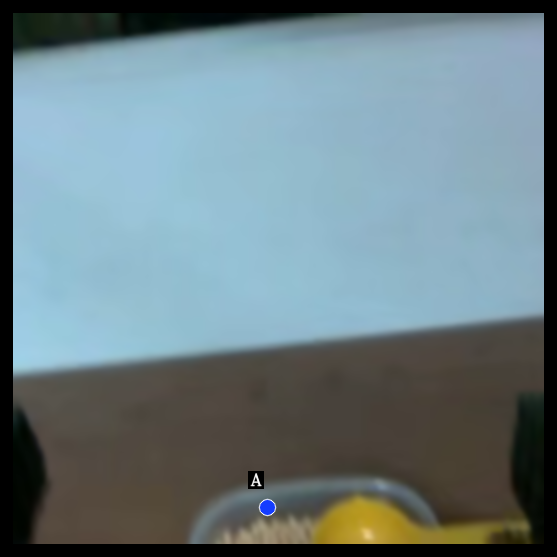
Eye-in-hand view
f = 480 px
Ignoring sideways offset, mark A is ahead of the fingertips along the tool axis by 164 millimetres.
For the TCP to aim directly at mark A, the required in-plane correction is 3 millimetres to the right and 214 millimetres down.
